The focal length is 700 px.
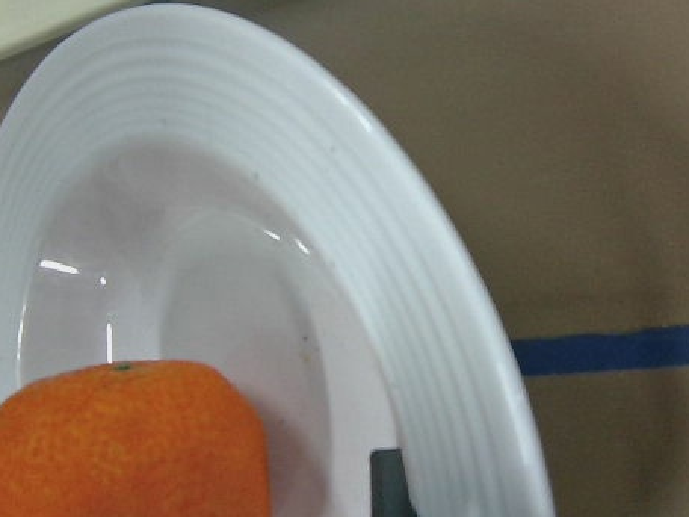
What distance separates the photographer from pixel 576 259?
0.576ft

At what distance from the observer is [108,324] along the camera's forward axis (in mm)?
214

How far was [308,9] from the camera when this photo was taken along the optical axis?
20.3 centimetres

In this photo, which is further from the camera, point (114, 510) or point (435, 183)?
point (435, 183)

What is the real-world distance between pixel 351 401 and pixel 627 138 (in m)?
0.09

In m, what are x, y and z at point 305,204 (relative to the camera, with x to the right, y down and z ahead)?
(-0.008, -0.011, 0.145)

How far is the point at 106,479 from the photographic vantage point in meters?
0.15

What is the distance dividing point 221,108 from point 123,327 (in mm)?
90

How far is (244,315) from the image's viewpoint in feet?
0.62

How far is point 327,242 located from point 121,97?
0.07 meters

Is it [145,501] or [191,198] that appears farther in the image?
[191,198]

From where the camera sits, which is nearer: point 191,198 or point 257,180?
point 257,180

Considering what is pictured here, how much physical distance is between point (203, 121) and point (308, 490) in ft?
0.32

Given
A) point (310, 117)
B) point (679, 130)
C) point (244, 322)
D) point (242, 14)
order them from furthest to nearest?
point (242, 14), point (244, 322), point (679, 130), point (310, 117)

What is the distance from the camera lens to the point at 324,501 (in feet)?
0.59

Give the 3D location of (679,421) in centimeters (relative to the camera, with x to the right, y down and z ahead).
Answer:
(8.0, 3.9, 16.7)

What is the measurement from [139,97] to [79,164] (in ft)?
0.11

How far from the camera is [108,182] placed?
0.18 meters

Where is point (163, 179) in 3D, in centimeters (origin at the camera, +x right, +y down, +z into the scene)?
(-4.5, -2.0, 17.7)

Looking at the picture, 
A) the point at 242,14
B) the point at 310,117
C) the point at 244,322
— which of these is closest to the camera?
the point at 310,117

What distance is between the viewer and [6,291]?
0.705 ft

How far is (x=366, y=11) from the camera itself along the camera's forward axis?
0.20m

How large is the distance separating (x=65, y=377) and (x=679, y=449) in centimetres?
15.4
